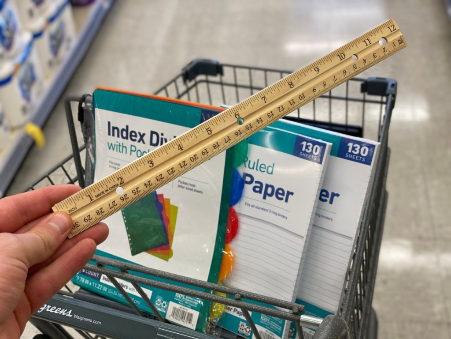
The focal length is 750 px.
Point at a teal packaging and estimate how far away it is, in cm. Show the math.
Pixel: (184, 193)
Edges: (139, 94), (186, 325)
Apparent size = √((186 − 139)² + (325 − 94)²) = 236 px
True size ≈ 27.3 cm
Distance = focal length × true size / apparent size = 750 × 27.3 / 236 = 86.8 cm
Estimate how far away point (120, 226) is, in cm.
90.1
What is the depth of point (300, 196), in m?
0.81
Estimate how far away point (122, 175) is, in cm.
75.3
